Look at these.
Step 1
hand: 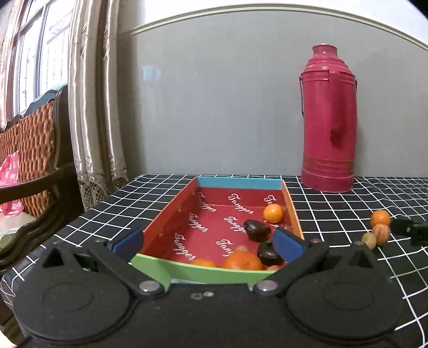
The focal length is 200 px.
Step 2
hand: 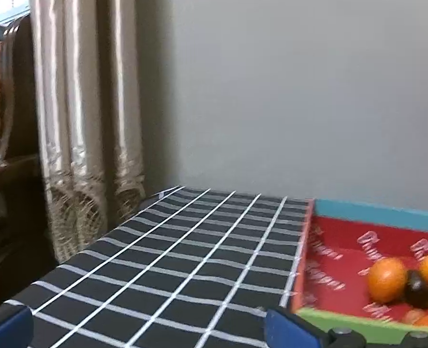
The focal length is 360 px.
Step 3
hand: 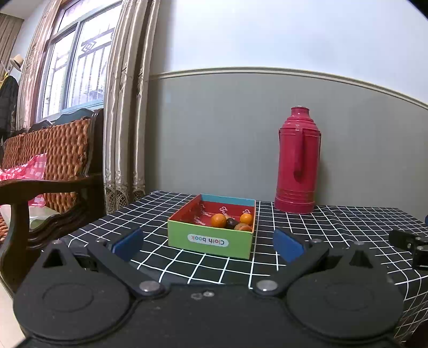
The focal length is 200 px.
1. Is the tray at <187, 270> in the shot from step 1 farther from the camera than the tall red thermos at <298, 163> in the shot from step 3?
No
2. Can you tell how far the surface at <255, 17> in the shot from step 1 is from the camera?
45.0 centimetres
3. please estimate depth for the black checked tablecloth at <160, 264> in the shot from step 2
35.6 centimetres
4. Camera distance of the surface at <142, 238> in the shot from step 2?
42.7 centimetres
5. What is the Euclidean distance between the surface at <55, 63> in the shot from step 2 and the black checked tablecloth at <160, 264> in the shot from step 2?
42.4 centimetres
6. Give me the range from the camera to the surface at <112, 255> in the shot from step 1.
7.7 centimetres
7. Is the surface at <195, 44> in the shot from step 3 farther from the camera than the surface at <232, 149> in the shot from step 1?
Yes
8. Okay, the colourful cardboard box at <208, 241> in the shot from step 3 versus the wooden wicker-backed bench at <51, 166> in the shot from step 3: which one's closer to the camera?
The colourful cardboard box
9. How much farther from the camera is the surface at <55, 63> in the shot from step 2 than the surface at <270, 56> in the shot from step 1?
8.1 centimetres
